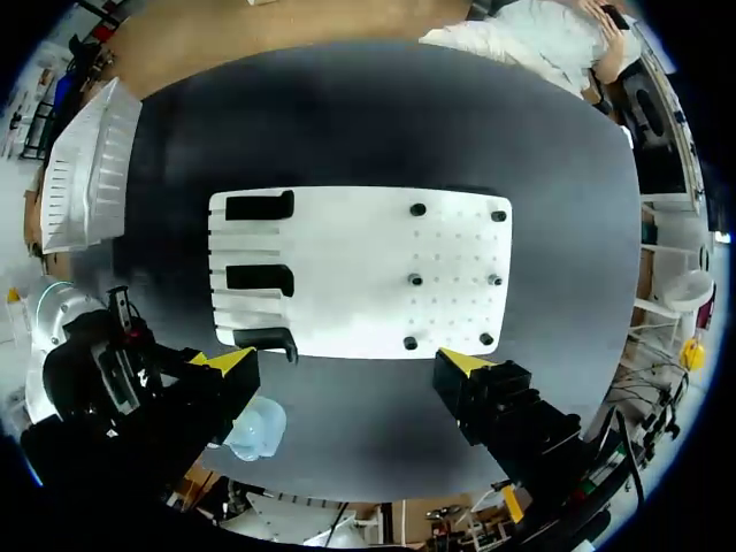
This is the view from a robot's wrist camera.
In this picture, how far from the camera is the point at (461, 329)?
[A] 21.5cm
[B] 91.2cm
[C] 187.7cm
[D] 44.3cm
A
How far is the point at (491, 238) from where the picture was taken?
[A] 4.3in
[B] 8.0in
B
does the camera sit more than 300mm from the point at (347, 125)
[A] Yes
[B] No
B
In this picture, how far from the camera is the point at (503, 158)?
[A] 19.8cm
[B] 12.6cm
A
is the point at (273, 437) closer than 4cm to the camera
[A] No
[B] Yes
A
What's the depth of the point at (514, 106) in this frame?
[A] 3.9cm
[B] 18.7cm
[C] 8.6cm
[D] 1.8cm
B
